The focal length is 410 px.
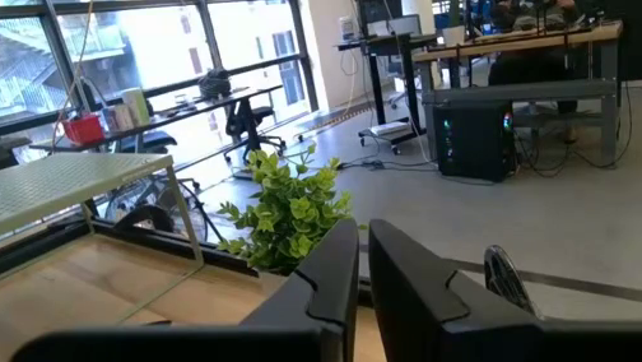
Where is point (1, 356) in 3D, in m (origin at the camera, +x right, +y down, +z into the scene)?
(-0.335, 0.184, 0.442)

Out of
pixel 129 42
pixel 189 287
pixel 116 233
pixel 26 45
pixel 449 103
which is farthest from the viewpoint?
pixel 129 42

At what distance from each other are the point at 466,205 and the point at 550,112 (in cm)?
107.7

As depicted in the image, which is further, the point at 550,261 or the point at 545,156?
the point at 545,156

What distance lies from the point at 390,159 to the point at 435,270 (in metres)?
3.505

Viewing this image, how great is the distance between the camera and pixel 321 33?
184.81 inches

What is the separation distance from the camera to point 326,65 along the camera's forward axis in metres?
4.819

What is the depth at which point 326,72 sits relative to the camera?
4.835 m

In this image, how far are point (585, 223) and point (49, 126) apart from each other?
12.551 feet

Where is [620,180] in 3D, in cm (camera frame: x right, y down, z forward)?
(181.1, -0.3, 243.4)

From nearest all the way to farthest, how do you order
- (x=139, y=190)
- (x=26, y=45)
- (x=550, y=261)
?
(x=550, y=261), (x=139, y=190), (x=26, y=45)

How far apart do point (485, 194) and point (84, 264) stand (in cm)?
243.7

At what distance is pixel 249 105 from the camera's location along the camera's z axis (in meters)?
3.461

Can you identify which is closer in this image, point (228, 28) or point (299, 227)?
point (299, 227)

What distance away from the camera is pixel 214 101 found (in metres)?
2.822

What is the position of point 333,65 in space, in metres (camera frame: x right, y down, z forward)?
(0.147, -1.379, 4.866)

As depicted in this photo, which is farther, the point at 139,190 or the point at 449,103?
the point at 449,103

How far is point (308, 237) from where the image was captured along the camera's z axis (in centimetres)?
31.6

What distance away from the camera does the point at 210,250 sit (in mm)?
548

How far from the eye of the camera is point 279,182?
1.069ft

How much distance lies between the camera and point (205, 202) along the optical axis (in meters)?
3.363

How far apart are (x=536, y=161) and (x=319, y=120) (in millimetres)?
2653

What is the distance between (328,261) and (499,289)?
30.5cm
